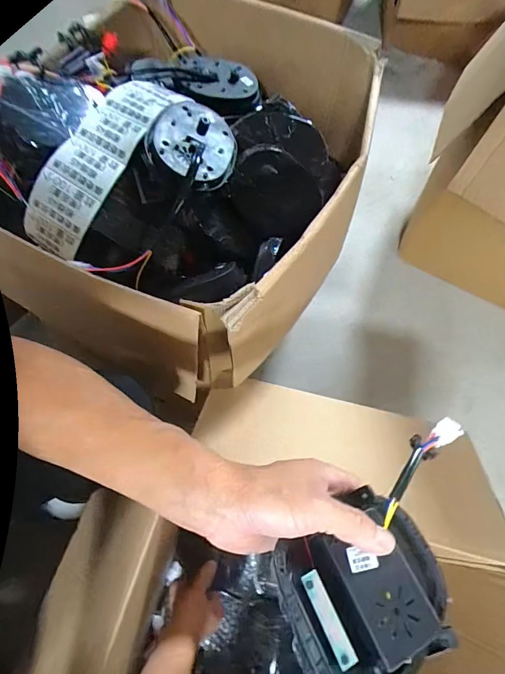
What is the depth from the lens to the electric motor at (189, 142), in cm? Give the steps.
Edge pixels: (153, 122), (233, 170)
Physical size parallel to the image plane ≈ 13.3 cm
Apparent size = √((233 - 153)² + (170 - 122)²) = 93 px
Focal length ≈ 380 px
Depth = focal length · physical size / apparent size = 380 · 13.3 / 93 = 54.3 cm
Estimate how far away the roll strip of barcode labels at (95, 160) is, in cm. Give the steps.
Edge pixels: (151, 83), (36, 244)
Physical size parallel to the image plane ≈ 28.3 cm
Apparent size = √((151 - 36)² + (244 - 83)²) = 198 px
Depth = focal length · physical size / apparent size = 380 · 28.3 / 198 = 54.3 cm
